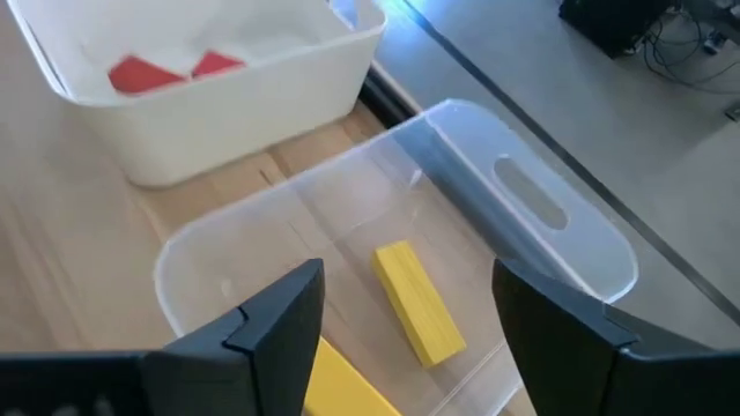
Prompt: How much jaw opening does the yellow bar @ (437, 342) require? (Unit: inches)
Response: 1.1 inches

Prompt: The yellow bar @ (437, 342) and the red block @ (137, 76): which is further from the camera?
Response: the red block

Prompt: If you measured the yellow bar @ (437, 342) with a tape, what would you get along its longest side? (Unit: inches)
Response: 2.8 inches

